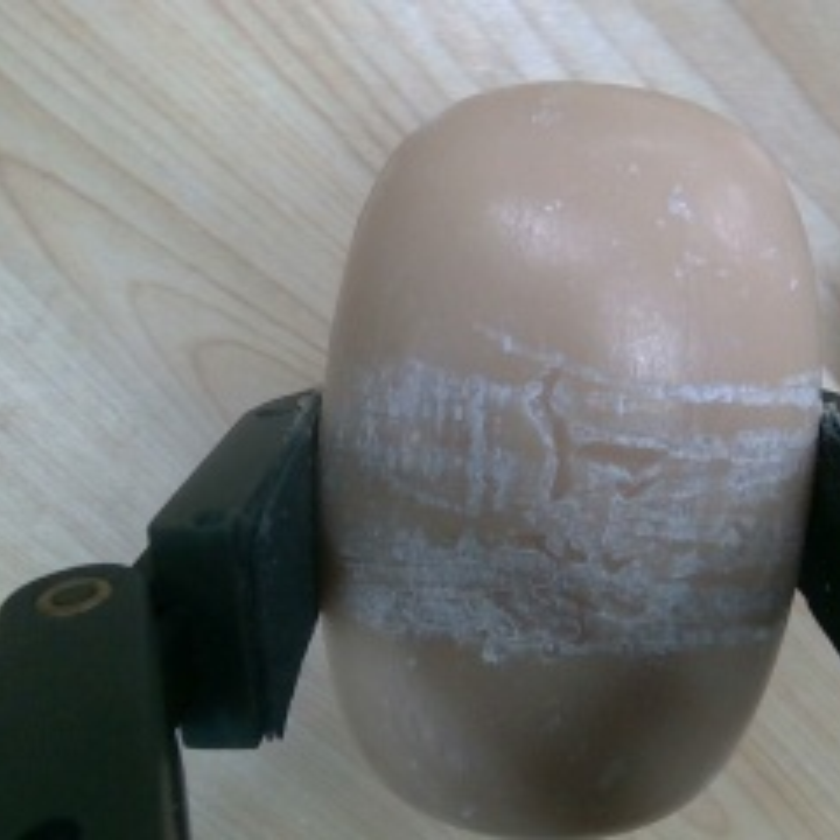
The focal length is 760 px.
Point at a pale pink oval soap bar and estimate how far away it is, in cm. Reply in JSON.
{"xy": [568, 428], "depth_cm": 7.3}
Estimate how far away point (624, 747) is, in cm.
8.2
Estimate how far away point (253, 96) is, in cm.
13.4
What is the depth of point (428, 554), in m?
0.078
